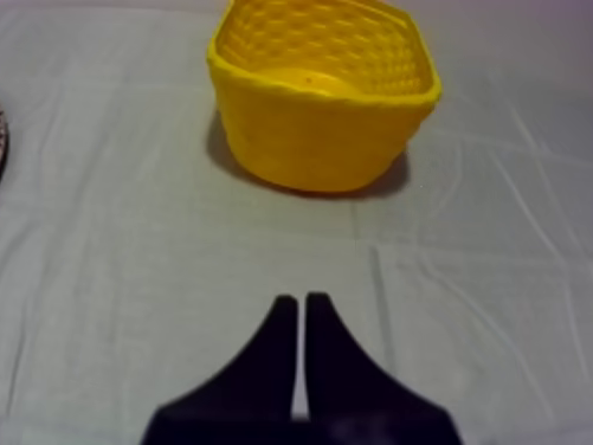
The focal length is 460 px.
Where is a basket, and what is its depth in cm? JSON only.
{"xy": [321, 95], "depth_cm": 28.9}
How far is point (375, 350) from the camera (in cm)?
29.3
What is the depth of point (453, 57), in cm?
63.4
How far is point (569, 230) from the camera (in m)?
0.425
